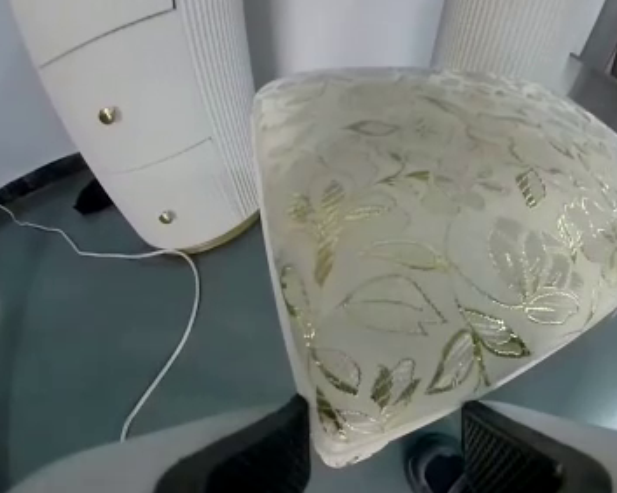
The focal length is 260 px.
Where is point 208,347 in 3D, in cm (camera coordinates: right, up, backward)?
(-19.6, -18.5, -49.3)

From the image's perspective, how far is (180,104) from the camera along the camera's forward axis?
16.36 inches

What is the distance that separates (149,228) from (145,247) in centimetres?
12.0

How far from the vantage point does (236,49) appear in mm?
441

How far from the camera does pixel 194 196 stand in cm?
55.0

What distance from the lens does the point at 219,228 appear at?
638 millimetres

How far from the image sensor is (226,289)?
568 mm

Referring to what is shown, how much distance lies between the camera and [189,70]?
388 millimetres

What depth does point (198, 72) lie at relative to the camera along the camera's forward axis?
15.74 inches

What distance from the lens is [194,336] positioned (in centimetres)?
51.2

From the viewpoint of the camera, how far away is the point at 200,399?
427mm

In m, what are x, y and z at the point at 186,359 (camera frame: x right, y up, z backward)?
(-0.243, -0.206, -0.485)

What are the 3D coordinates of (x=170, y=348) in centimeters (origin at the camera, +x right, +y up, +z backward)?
(-28.3, -19.3, -50.6)
